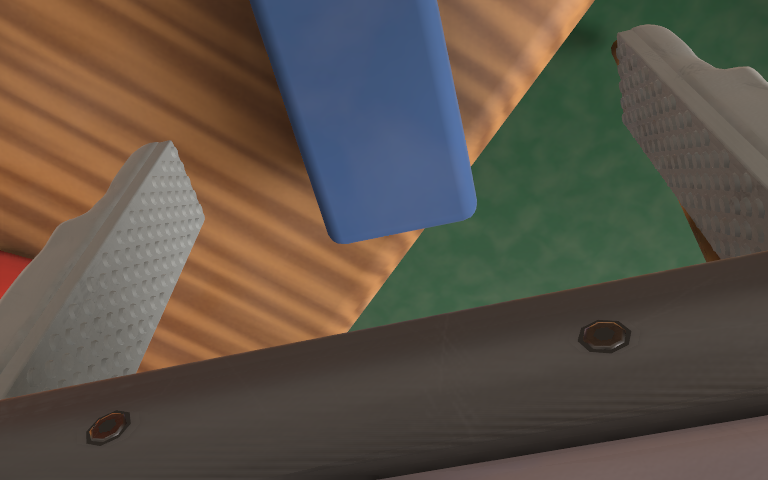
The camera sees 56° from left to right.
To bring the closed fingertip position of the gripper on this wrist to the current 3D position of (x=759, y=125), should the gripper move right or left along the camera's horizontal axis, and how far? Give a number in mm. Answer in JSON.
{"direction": "right", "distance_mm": 56}

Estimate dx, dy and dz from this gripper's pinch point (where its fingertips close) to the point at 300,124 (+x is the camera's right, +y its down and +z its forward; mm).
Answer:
(-30, -10, 53)

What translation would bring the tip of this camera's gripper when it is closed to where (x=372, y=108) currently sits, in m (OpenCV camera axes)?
(-0.007, -0.015, 0.049)

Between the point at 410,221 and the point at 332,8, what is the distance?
0.077m

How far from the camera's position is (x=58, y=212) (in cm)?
31.9

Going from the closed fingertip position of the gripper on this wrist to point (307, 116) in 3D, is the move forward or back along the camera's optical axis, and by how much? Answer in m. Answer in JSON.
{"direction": "forward", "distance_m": 0.051}

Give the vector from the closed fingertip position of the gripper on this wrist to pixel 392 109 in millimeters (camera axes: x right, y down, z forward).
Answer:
(0, -14, 49)

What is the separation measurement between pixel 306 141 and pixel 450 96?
49 millimetres

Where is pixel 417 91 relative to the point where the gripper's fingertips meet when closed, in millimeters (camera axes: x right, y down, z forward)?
(8, -19, 46)

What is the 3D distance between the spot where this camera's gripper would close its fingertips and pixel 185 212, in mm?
56

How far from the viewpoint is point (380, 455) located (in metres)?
0.063

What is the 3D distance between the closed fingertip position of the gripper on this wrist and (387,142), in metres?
0.055

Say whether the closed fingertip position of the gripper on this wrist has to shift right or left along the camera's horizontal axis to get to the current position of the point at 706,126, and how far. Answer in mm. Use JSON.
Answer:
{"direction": "right", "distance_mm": 51}

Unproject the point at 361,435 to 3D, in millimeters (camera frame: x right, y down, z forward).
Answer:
(-2, 17, 65)

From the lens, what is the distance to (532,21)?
272 millimetres

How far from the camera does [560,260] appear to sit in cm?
125.8

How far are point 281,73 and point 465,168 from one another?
0.224ft

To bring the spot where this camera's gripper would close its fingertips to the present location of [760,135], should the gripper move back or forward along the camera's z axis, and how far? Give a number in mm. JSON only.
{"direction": "back", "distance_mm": 71}

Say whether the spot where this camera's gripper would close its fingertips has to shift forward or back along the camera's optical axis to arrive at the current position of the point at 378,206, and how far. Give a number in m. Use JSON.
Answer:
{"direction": "forward", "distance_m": 0.068}

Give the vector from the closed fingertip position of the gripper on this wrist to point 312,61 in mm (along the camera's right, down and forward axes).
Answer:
(-25, -28, 41)
